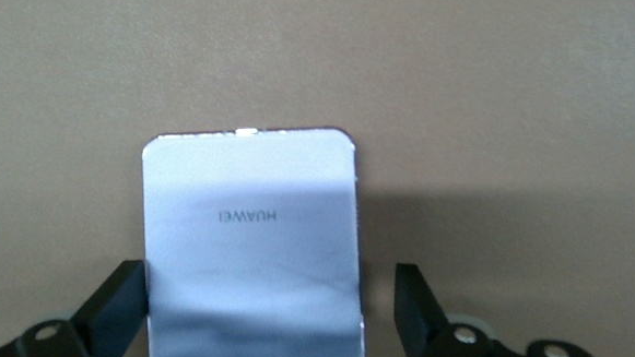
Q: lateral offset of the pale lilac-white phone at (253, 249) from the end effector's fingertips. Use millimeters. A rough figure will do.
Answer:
left 6
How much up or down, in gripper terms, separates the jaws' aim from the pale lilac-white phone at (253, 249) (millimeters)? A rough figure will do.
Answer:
up 16
